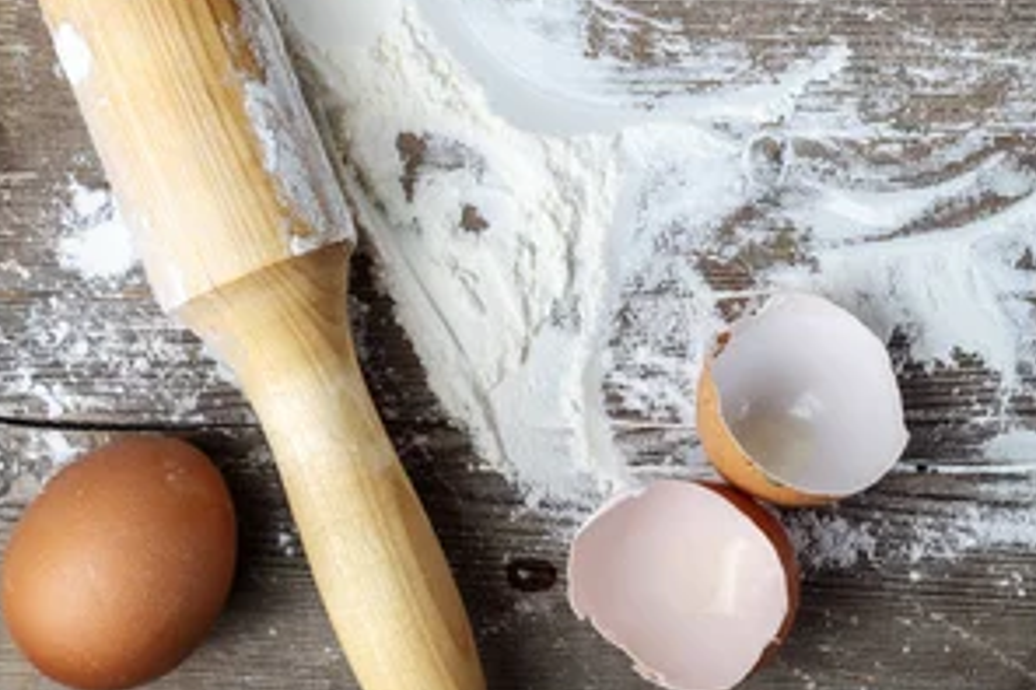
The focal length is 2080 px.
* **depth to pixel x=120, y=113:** 41.7 centimeters
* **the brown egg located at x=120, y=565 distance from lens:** 41.6 centimeters
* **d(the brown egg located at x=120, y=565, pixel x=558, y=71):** 14.0 centimeters
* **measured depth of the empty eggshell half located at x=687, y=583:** 43.9 centimeters
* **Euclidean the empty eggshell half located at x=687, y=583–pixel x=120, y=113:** 15.4 centimeters
